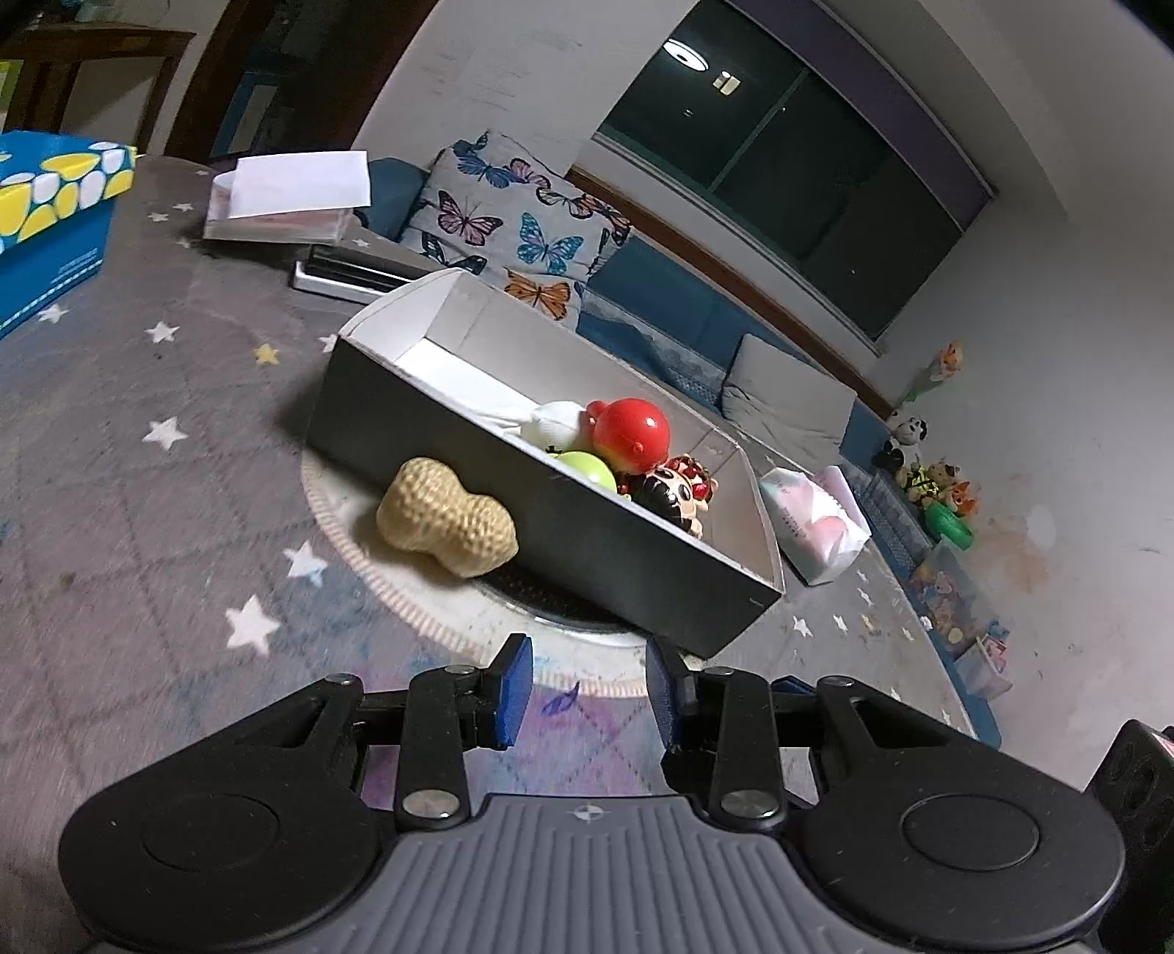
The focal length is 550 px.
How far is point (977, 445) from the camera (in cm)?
210.9
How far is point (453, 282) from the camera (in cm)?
39.2
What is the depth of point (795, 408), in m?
2.08
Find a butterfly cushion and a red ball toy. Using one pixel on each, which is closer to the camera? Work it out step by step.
Butterfly cushion: pixel (495, 213), depth ≈ 147.0 cm
Red ball toy: pixel (629, 428), depth ≈ 33.7 cm
Compare the depths: 33.7 < 147.0
Closer to the camera: red ball toy
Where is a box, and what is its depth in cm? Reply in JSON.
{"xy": [690, 591], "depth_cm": 30.8}
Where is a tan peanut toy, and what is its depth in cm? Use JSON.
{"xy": [425, 511], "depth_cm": 24.3}
